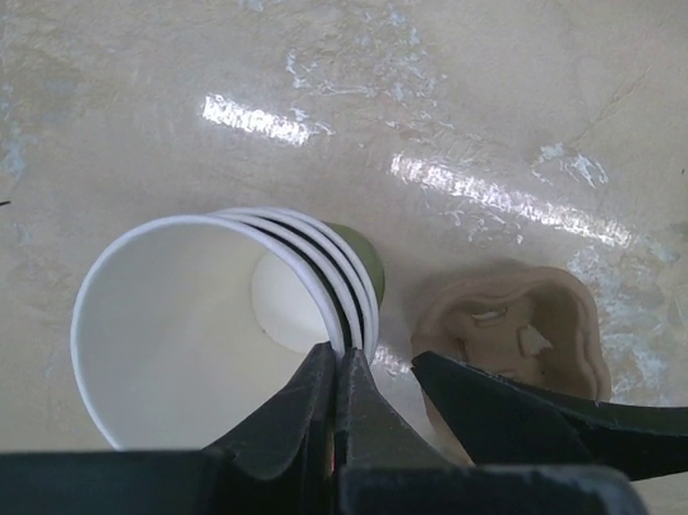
Query: How far off is the pulp carrier at (511,329) from whoever took this picture?
a) 20.8 cm
b) 30.5 cm
Result: b)
Query: Between point (674,96) and point (240,305), which is at greater depth?
a) point (240,305)
b) point (674,96)
Result: b)
Query: Of the two, point (467,140) and point (326,274), which one is farther back?
a) point (467,140)
b) point (326,274)
Result: a)
Query: Estimate the real-world distance between point (361,61) and the pulp carrier at (511,329).
a) 33.2 cm
b) 18.5 cm
Result: b)
Query: Point (38,186) — depth?
a) 15.4 cm
b) 30.8 cm
c) 7.7 cm
Result: b)
Query: How far does the camera sit from point (361,61)?
a) 53.5 cm
b) 179.1 cm
c) 97.9 cm
d) 29.3 cm
Result: d)
